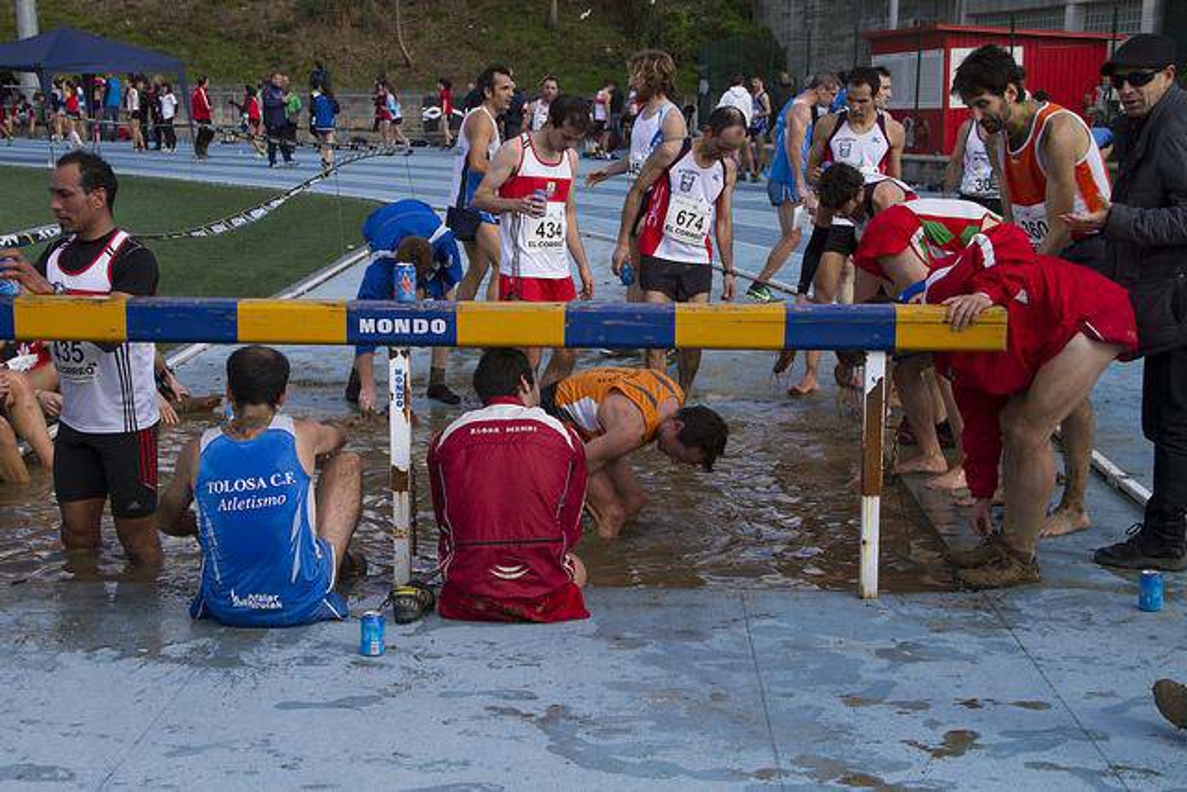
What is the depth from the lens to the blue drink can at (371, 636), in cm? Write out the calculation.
Opposite edges: (373, 609), (373, 657)
Real size parallel to the image plane ≈ 15.1 cm
Size in pixels = 657 − 609 = 48 px
Focal length ≈ 1540 px
Distance from the camera = focal length × real size ÷ size in pixels = 1540 × 15.1 ÷ 48 = 484.5 cm
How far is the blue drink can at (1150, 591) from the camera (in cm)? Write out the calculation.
Opposite edges: (1153, 570), (1151, 612)
Real size parallel to the image plane ≈ 14.6 cm
Size in pixels = √((1153 − 1151)² + (612 − 570)²) = 42 px
Distance from the camera = focal length × real size ÷ size in pixels = 1540 × 14.6 ÷ 42 = 535.3 cm
